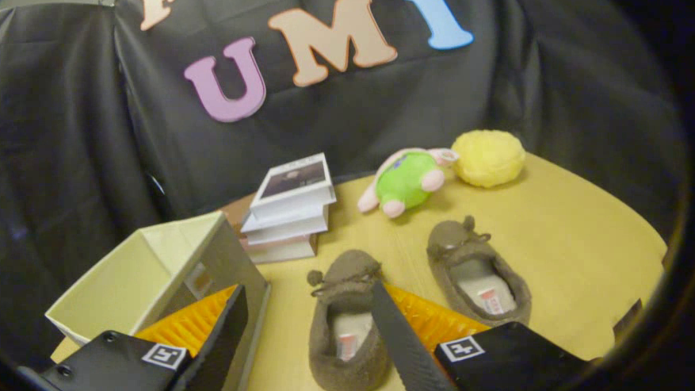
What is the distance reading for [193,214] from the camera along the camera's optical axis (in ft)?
3.246

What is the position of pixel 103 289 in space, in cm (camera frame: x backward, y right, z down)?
(-22.5, -34.4, 16.5)

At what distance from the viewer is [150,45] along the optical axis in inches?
25.69

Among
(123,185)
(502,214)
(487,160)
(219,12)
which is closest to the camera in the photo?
(502,214)

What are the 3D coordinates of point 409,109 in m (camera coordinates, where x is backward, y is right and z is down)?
(-0.808, 0.213, -0.322)

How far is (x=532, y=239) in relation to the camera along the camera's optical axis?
0.328 meters

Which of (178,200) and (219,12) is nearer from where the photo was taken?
(219,12)

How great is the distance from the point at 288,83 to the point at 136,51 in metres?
0.751

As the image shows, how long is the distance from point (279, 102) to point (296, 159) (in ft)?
0.781

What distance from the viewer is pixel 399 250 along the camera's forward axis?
404mm

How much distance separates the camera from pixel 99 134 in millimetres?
618

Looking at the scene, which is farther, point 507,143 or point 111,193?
point 111,193

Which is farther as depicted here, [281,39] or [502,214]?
[281,39]

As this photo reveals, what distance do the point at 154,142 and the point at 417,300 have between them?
1104mm

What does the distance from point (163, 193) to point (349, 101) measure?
0.881 metres

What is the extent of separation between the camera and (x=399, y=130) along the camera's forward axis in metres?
0.842

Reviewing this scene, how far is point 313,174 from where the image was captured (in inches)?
21.64

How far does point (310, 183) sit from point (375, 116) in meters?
0.459

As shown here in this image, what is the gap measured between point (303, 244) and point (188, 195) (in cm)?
79.8

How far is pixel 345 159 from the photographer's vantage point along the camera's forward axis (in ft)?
2.933

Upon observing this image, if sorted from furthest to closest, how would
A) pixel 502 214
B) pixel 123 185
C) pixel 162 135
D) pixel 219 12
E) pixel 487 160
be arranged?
pixel 162 135
pixel 123 185
pixel 219 12
pixel 487 160
pixel 502 214

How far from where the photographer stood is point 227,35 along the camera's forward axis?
0.675 metres

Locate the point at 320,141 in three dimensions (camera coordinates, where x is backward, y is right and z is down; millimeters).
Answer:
(-867, -89, -211)
